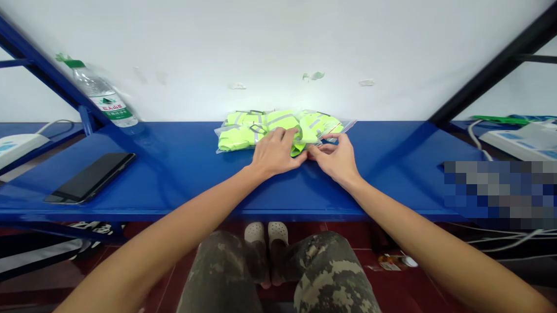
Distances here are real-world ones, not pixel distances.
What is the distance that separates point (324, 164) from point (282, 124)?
0.166 meters

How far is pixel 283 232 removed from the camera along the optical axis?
87.5cm

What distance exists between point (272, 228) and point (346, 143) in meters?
0.828

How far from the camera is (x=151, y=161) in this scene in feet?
1.971

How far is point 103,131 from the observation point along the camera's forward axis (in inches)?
18.86

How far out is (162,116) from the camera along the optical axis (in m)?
0.492

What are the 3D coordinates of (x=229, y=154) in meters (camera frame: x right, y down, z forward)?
(-0.133, -0.006, 0.400)

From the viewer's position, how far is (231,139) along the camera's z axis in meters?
0.358

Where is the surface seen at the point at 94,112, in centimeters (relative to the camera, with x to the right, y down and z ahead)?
(-58.6, -18.5, 43.0)

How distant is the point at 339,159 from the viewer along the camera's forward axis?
28.4cm

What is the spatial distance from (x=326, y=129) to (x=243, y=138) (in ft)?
0.709

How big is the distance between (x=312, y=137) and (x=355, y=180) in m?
0.139

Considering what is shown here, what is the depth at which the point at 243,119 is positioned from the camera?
18.00 inches

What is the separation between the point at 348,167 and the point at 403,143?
0.512 m

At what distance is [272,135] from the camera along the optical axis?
306 mm

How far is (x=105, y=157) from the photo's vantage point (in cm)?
34.5

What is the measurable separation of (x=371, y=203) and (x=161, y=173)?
2.410ft

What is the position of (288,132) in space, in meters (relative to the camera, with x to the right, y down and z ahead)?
(0.019, -0.061, 0.298)
